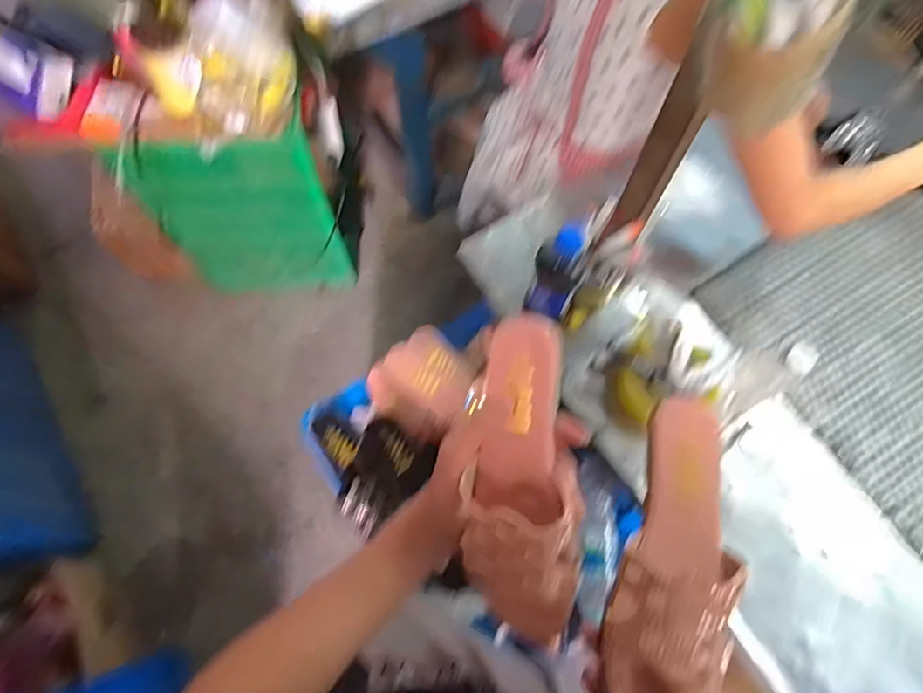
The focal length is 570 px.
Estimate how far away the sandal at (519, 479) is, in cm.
41.4
